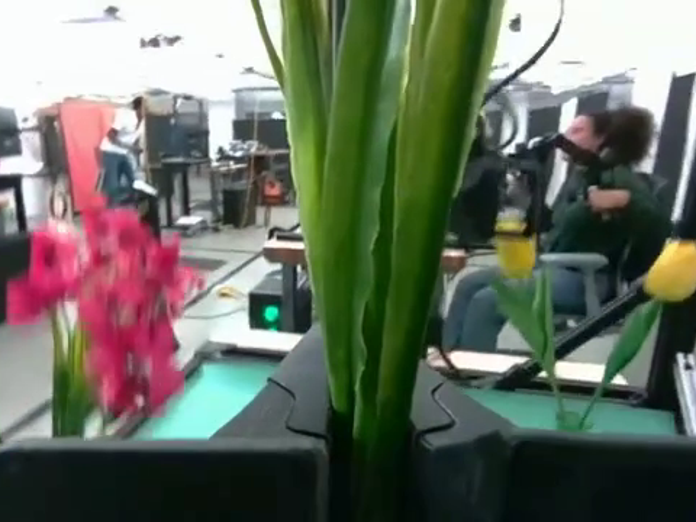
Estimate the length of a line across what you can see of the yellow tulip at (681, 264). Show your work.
True size ≈ 4.8 cm
Endpoints: (660, 300), (695, 242)
Apparent size = √((695 − 660)² + (300 − 242)²) = 68 px
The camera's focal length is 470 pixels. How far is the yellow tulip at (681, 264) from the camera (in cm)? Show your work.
Depth = focal length × true size ÷ apparent size = 470 × 4.8 ÷ 68 = 33.2 cm
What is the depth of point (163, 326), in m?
0.256
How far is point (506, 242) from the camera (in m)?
0.354
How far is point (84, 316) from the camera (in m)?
0.246
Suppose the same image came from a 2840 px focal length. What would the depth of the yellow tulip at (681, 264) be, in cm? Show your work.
Depth = focal length × true size ÷ apparent size = 2840 × 4.8 ÷ 68 = 200.5 cm
